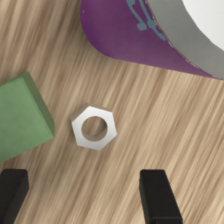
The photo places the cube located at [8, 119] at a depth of 14.4 cm.
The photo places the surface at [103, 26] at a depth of 10.4 cm.
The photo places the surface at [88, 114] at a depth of 17.4 cm.
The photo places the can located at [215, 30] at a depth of 5.1 cm.
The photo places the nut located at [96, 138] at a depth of 18.4 cm.
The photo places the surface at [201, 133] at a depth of 20.7 cm.
